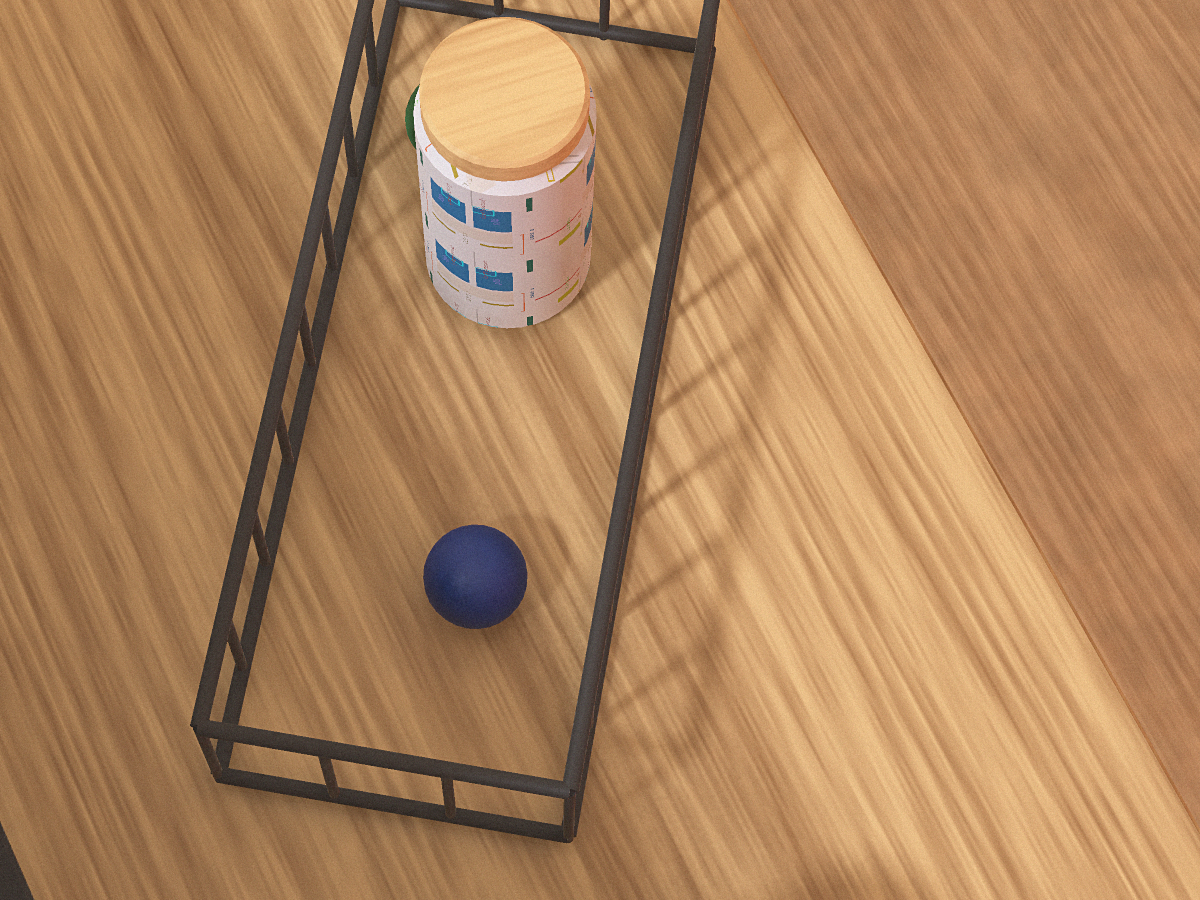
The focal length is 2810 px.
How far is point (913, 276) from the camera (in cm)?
215.7
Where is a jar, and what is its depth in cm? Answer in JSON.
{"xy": [506, 171], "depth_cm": 107.9}
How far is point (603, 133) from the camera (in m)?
1.25
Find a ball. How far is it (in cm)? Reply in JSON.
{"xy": [475, 576], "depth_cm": 113.3}
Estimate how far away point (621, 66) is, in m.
1.26
